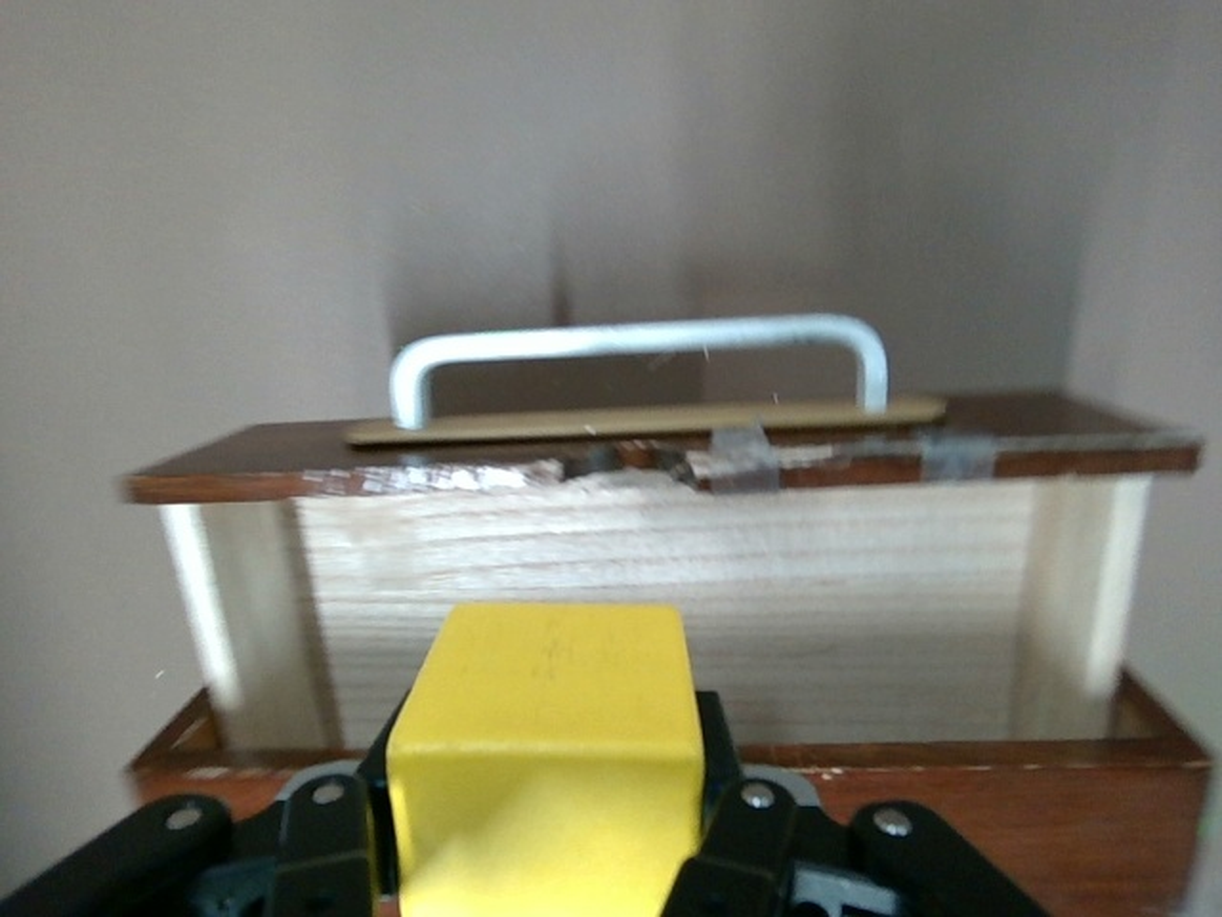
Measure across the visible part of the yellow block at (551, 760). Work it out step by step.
True span: about 4.9 cm
Edges: (386, 760), (705, 760)
Apparent span = 705 - 386 = 319 px
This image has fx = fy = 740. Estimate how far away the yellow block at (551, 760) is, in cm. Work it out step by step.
Depth = focal length * true span / apparent span = 740 * 4.9 / 319 = 11.4 cm
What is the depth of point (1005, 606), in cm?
30.1
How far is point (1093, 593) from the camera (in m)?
0.255
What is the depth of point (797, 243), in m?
0.375
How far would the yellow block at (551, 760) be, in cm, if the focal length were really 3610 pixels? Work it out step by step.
Depth = focal length * true span / apparent span = 3610 * 4.9 / 319 = 55.5 cm
